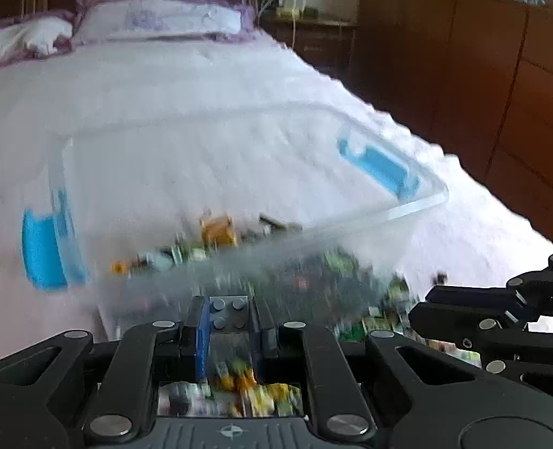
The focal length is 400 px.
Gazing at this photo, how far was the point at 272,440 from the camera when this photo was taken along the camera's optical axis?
2.30 inches

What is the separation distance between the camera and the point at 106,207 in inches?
18.60

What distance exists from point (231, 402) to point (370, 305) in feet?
0.518

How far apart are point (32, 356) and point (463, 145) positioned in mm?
1701

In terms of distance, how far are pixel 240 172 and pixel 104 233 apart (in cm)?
20.8

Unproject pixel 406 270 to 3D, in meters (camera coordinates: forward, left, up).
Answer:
(0.429, -0.145, -0.051)

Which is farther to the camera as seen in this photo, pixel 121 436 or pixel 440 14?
pixel 440 14

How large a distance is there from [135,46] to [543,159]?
1488 millimetres

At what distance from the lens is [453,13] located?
1417 millimetres

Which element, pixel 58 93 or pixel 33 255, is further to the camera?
pixel 58 93

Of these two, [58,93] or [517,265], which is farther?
[58,93]

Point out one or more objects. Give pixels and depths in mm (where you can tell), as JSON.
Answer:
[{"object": "grey studded brick", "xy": [228, 311], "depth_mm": 138}, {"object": "clear plastic bin", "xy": [410, 204]}, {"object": "wooden dresser", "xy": [545, 100], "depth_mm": 1105}]

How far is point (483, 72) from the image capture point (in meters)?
1.345

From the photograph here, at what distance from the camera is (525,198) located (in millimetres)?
1261

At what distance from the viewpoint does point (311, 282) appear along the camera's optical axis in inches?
11.30

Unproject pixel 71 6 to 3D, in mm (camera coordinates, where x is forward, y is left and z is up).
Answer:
(1452, 902, 991)

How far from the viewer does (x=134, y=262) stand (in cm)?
39.1

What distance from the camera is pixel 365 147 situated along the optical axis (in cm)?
38.0
